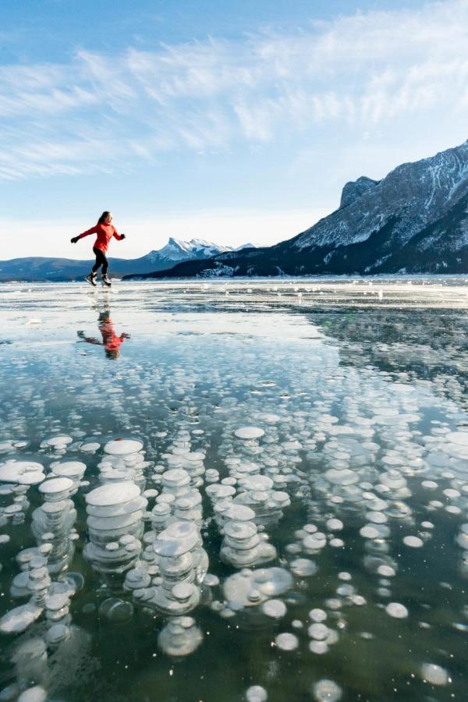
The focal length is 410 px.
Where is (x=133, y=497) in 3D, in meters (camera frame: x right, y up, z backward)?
(-0.94, -1.38, -3.90)

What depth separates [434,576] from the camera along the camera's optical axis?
286cm

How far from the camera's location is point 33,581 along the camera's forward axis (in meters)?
2.86

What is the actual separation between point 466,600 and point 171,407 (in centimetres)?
488

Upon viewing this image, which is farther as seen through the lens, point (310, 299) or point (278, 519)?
point (310, 299)

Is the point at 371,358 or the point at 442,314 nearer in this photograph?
the point at 371,358

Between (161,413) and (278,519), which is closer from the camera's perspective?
(278,519)

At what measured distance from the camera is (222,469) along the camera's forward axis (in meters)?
4.55

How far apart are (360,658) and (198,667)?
0.88 metres

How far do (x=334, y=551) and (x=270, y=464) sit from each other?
1573 mm

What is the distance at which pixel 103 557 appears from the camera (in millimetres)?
3123

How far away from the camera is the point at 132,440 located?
5.34 m

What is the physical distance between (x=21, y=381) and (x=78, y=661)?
7.26 meters

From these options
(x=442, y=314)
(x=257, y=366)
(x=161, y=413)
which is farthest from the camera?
(x=442, y=314)

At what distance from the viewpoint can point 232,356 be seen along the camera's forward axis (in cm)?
1118

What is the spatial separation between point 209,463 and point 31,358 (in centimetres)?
818

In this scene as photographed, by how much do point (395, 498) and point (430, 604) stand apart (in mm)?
1338

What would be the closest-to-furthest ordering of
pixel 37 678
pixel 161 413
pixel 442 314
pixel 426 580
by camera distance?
pixel 37 678 < pixel 426 580 < pixel 161 413 < pixel 442 314

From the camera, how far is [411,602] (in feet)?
8.70

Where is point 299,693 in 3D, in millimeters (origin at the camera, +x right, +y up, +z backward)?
(328, -1705, -2059)

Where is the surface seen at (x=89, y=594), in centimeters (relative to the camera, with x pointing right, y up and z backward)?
(-96, -161, -274)

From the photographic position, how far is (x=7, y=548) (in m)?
3.18

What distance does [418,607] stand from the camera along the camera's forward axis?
8.53 feet
